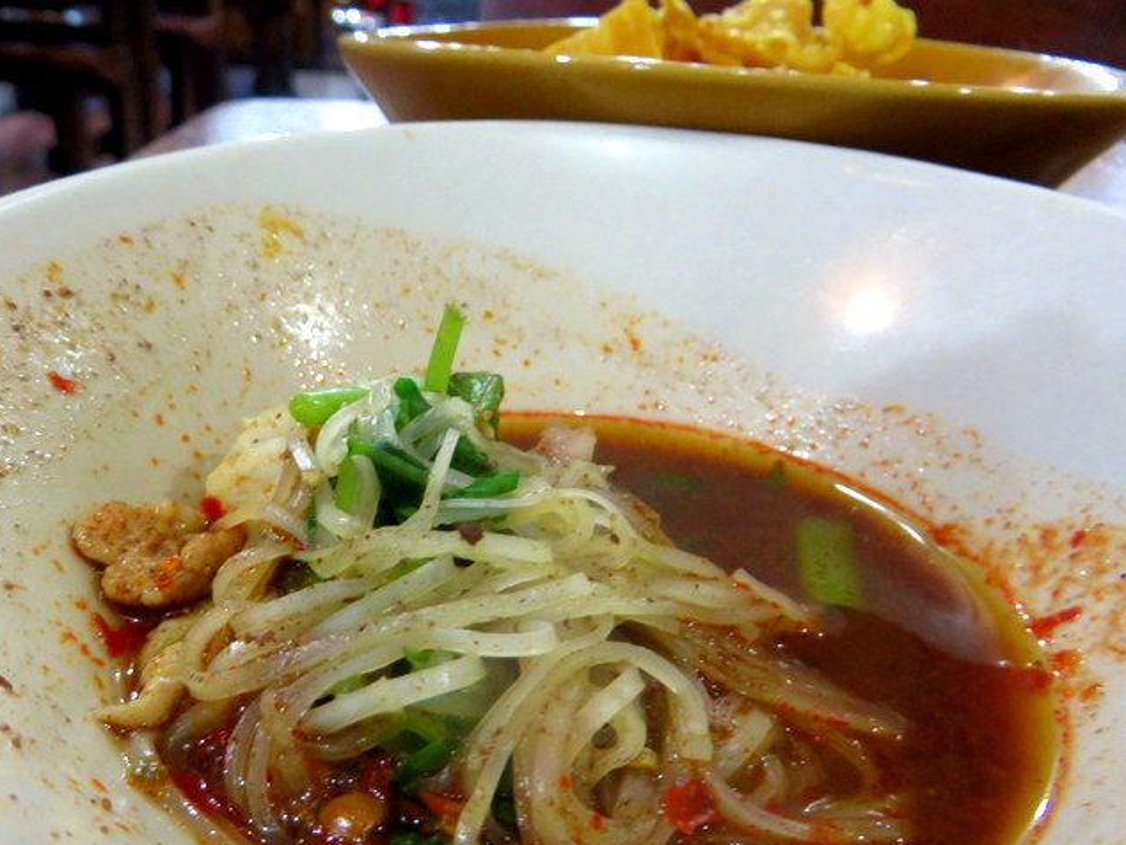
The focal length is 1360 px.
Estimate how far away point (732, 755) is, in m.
0.143
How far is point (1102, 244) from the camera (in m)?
0.168
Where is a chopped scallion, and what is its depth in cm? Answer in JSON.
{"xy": [828, 561], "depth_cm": 17.6}
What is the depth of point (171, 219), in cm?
17.9
